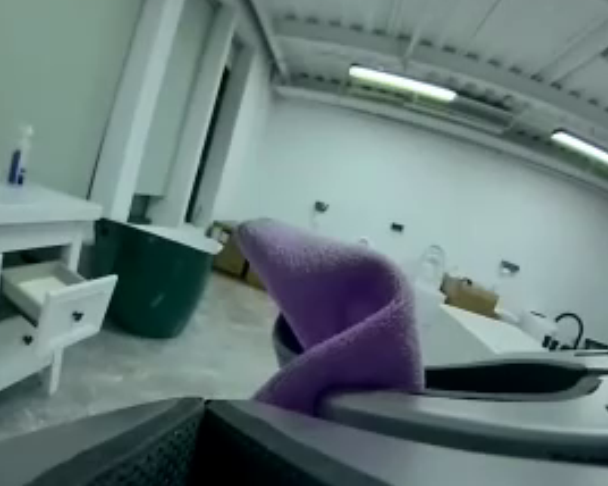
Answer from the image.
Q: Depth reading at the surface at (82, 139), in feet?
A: 5.3 ft.
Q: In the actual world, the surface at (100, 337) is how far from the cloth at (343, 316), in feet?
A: 6.0 ft.
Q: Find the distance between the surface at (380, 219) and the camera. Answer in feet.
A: 15.9 ft.
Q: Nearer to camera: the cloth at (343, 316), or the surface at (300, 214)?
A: The cloth at (343, 316).
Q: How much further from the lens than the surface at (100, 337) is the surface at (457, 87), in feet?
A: 7.6 ft.
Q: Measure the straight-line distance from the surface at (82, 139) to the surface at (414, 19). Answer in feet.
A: 9.9 ft.
